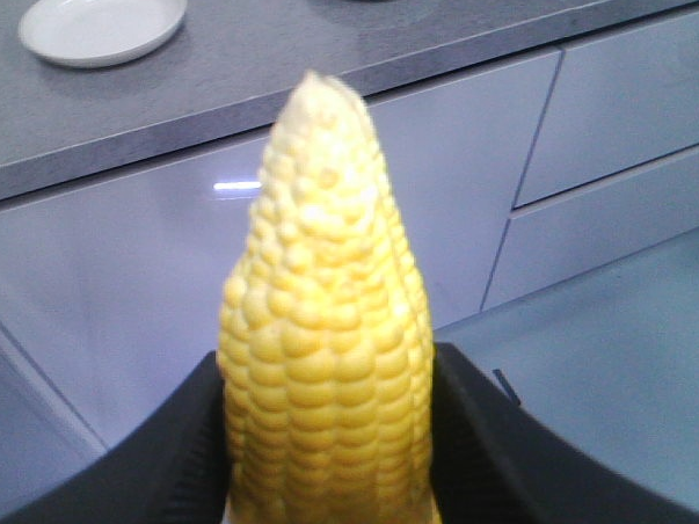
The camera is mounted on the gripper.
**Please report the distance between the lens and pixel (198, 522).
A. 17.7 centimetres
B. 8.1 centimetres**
B

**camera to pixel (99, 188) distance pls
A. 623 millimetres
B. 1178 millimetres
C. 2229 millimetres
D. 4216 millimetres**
A

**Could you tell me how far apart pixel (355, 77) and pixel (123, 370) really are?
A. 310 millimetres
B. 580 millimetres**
B

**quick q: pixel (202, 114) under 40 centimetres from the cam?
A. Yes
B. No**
B

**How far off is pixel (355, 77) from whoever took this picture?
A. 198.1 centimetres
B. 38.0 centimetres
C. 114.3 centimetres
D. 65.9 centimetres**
D

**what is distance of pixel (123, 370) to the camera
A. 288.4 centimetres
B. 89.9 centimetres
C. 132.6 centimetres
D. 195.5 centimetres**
B

